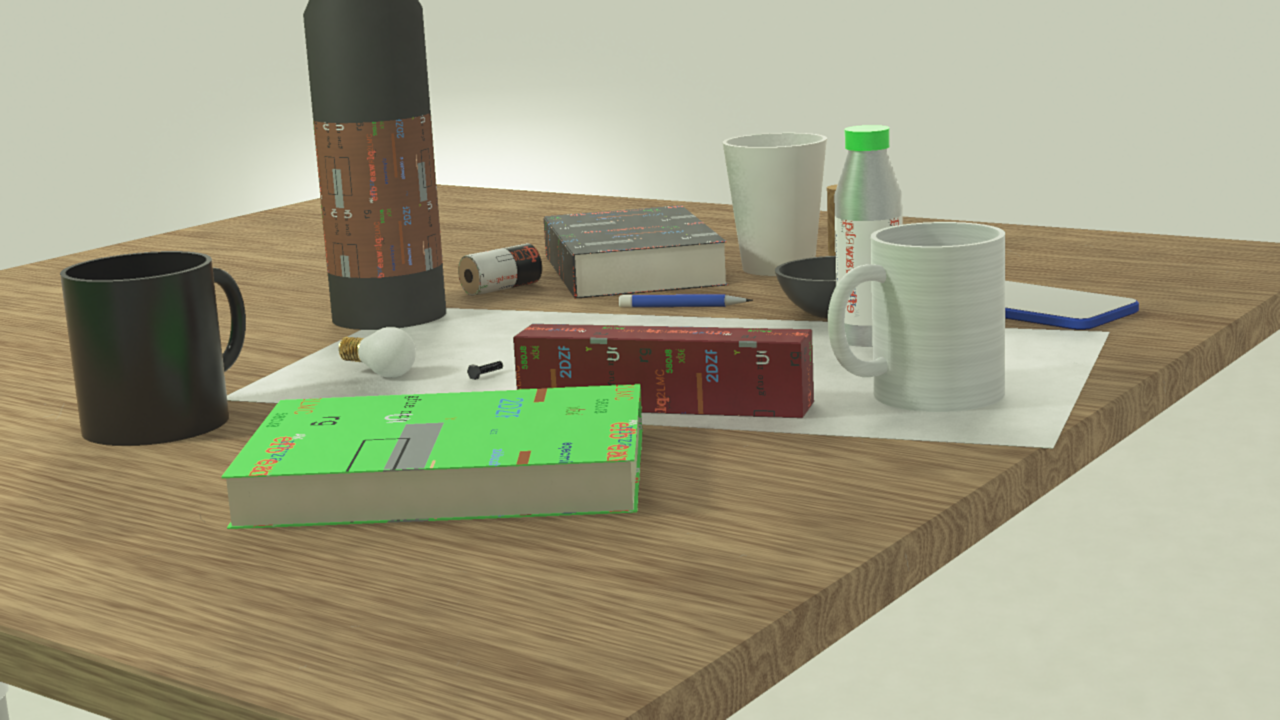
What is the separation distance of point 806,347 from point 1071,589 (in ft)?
7.438

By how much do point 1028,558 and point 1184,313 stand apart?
214.6 centimetres

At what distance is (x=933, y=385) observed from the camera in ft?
3.566

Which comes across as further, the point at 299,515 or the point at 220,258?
the point at 220,258

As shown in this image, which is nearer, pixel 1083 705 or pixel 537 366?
pixel 537 366

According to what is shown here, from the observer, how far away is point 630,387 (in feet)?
3.515

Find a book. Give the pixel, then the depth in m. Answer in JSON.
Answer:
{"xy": [634, 251], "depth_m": 1.444}

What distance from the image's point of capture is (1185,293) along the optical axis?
1.356 meters

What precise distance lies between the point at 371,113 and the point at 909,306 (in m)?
0.458

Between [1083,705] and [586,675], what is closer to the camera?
[586,675]

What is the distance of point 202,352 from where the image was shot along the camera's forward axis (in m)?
1.117

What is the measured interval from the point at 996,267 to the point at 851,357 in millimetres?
100

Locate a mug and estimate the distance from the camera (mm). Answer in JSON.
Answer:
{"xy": [150, 346], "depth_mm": 1094}

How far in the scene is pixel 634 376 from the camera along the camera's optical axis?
3.656 ft

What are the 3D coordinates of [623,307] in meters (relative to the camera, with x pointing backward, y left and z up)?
(-1.402, 0.013, 0.040)

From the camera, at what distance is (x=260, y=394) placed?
1.207m

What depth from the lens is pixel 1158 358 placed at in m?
1.184

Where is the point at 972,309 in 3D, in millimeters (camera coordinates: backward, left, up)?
(-1077, -195, 30)

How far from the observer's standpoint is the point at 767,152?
1.451 m
